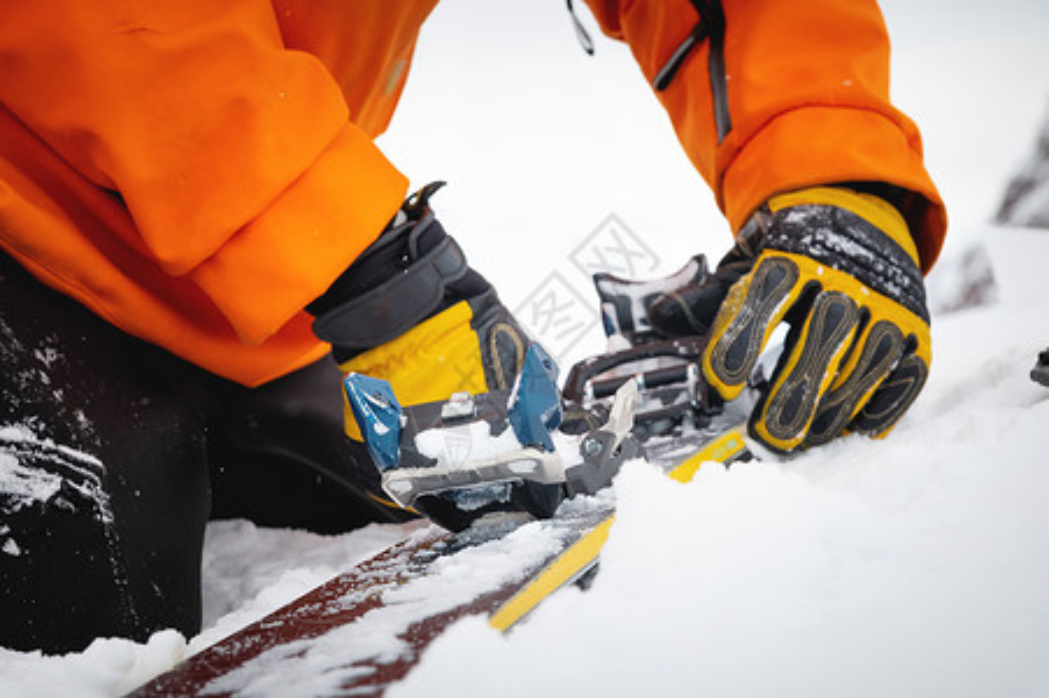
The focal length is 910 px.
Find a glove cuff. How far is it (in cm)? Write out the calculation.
Location: (850, 240)
Opposite edges: (773, 198), (924, 282)
Apparent span = √((924 − 773)² + (282 − 198)²) = 173 px
True span ≈ 13.3 cm
Distance from the camera = focal length × true span ÷ apparent span = 910 × 13.3 ÷ 173 = 70.0 cm
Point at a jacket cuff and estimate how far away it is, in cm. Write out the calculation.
Location: (303, 238)
Opposite edges: (224, 315), (384, 157)
Apparent span = √((384 − 224)² + (315 − 157)²) = 225 px
True span ≈ 12.9 cm
Distance from the camera = focal length × true span ÷ apparent span = 910 × 12.9 ÷ 225 = 52.2 cm
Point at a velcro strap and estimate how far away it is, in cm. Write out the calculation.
Location: (394, 301)
Opposite edges: (324, 340), (464, 257)
Apparent span = √((464 − 324)² + (340 − 257)²) = 163 px
True span ≈ 10.0 cm
Distance from the camera = focal length × true span ÷ apparent span = 910 × 10.0 ÷ 163 = 55.8 cm
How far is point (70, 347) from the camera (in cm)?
53.4
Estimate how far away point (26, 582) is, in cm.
49.5
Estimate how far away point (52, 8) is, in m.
0.474
